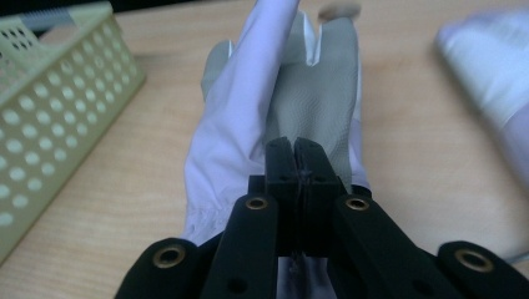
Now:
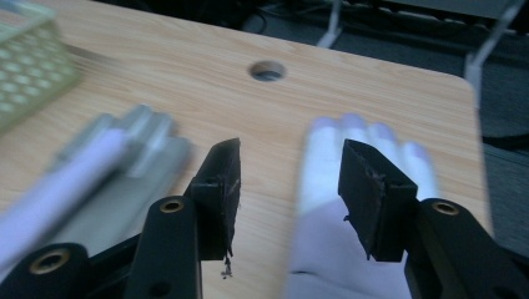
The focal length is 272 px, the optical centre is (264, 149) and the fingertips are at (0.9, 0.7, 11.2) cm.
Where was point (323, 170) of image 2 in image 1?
[504, 62]
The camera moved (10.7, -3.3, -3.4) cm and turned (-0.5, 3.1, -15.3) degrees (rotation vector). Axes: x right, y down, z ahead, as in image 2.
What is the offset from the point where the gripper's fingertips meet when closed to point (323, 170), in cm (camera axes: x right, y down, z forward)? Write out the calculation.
Same point in image 1: (504, 62)
Lens distortion: small
Corrected for the turn = (504, 62) rotated by (0.5, -3.1, 15.3) degrees = (493, 125)
Shift in x = 493 - 323 = 170 px
Pixels from centre = 493 - 264 = 229 px
Depth = (focal length * move right - pixels from centre * move ahead) / shift = (272 * 10.7 - 229 * (-3.4)) / 170 = (2910.4 - (-778.6)) / 170 = 3689 / 170 = 21.7 cm
Right of the camera = (x - centre x) * depth / focal length = (323 - 264) * 21.7 / 272 = 4.7 cm
Down from the camera = (y - centre y) * depth / focal length = (170 - 149) * 21.7 / 272 = 1.7 cm
Offset = (right, down, depth) - fingertips = (4.7, 1.7, 21.7) - (0.9, 0.7, 11.2) = (3.8, 1.0, 10.5) cm
Between the fingers? no
